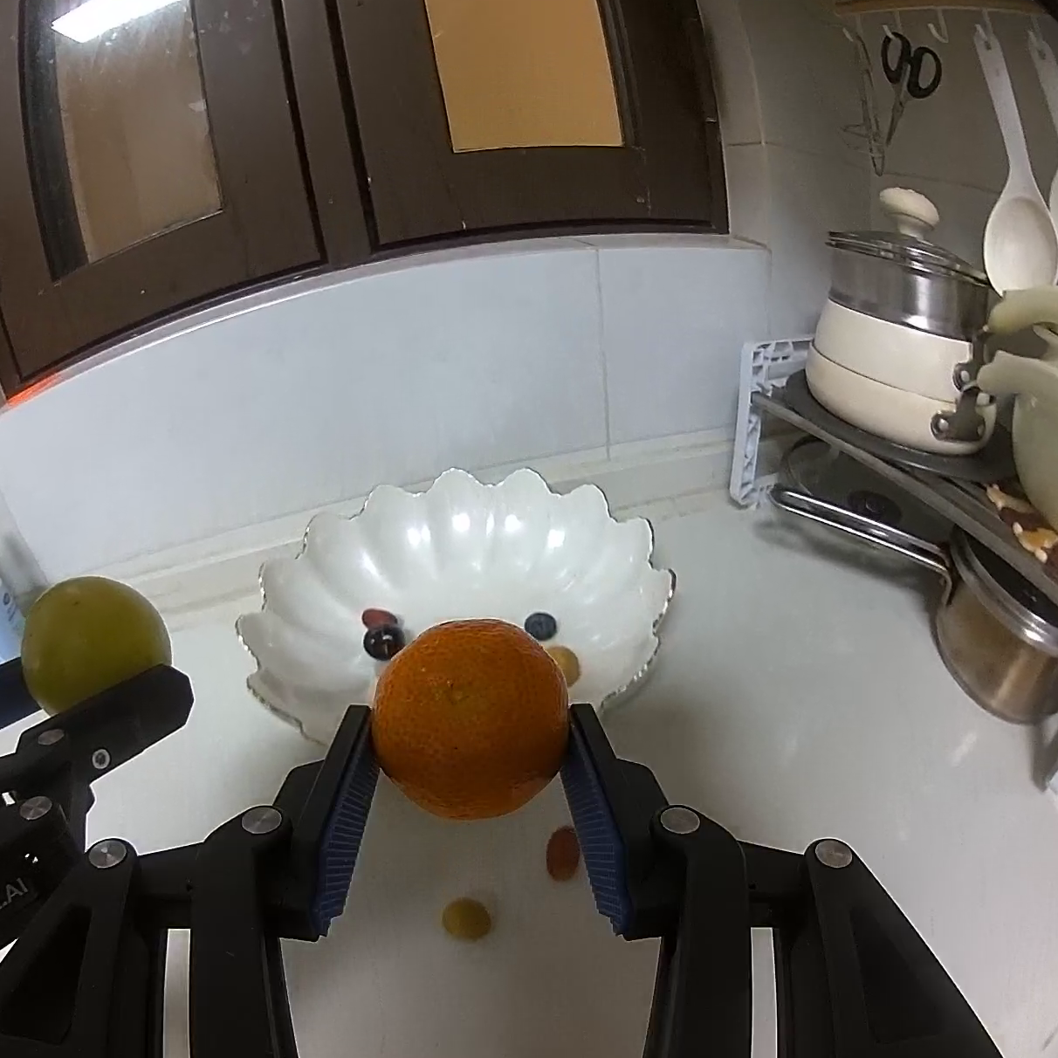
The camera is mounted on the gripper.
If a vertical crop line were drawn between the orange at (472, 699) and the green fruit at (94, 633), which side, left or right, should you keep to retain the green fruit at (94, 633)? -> left
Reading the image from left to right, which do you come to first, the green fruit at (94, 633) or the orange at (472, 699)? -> the green fruit
